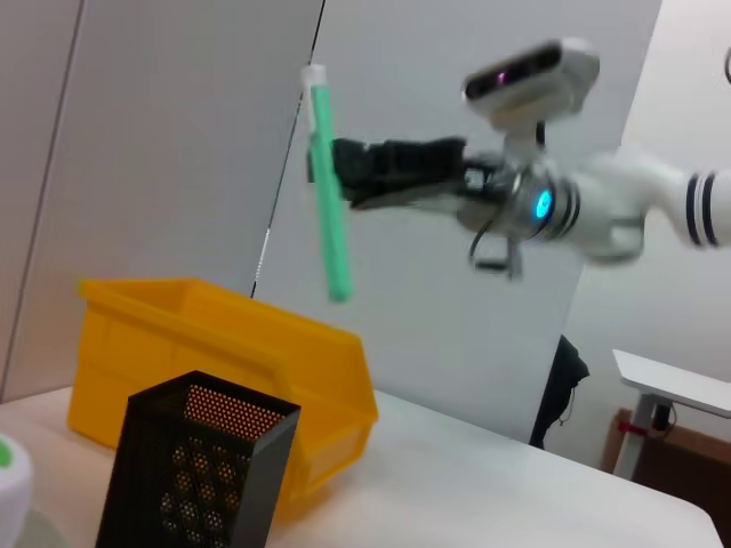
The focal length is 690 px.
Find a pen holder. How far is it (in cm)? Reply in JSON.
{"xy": [194, 468], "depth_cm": 34.6}
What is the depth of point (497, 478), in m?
0.683
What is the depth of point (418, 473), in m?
0.646
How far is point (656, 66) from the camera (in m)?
2.510
